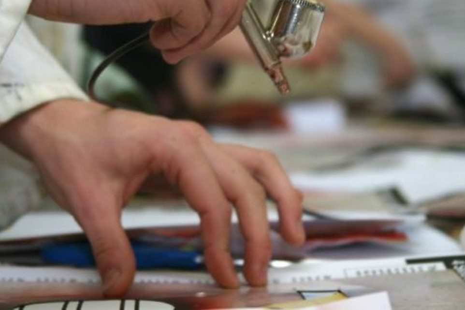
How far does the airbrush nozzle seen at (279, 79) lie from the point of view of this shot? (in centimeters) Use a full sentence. From the lens, the airbrush nozzle seen at (279, 79) is about 72.5 centimeters away.
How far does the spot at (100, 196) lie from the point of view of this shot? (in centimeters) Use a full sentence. From the lens, the spot at (100, 196) is about 75.5 centimeters away.
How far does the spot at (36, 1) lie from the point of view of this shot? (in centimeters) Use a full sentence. From the lens, the spot at (36, 1) is about 66.1 centimeters away.
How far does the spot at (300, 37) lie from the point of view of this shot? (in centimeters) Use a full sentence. From the lens, the spot at (300, 37) is about 71.2 centimeters away.
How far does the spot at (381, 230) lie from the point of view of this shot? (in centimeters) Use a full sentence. From the lens, the spot at (381, 230) is about 85.1 centimeters away.
